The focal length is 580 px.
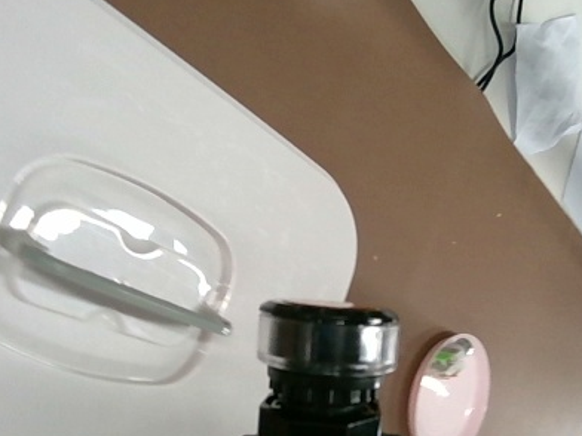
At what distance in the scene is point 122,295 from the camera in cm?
28.6

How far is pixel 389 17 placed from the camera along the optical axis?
654mm

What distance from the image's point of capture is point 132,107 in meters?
0.29

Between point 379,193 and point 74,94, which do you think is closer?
point 74,94

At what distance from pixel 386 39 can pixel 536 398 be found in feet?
2.26

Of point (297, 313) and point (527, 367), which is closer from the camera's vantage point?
point (297, 313)

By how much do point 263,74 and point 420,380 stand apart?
1.363 ft

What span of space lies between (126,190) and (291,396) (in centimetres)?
19.4

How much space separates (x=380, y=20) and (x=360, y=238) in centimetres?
23.9

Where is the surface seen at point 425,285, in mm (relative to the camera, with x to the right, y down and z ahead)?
(172, 86, 718)

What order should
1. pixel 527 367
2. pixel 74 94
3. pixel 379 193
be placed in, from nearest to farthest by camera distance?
pixel 74 94 → pixel 379 193 → pixel 527 367

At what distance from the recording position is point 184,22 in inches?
19.06

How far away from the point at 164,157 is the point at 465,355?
0.57 meters

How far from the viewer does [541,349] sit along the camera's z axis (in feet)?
3.15

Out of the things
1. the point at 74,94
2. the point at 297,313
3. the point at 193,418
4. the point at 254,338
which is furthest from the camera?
the point at 254,338

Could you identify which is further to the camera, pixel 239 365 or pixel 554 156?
pixel 554 156

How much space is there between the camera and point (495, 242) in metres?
0.84

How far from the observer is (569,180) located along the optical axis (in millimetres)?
1021

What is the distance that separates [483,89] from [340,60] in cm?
28.7

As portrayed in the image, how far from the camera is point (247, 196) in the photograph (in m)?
0.34

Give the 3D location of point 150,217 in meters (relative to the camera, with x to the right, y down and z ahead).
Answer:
(-0.070, 0.000, 0.303)

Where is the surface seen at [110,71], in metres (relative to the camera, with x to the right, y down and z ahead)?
(-0.084, -0.068, 0.288)

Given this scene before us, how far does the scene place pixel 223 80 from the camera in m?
0.51
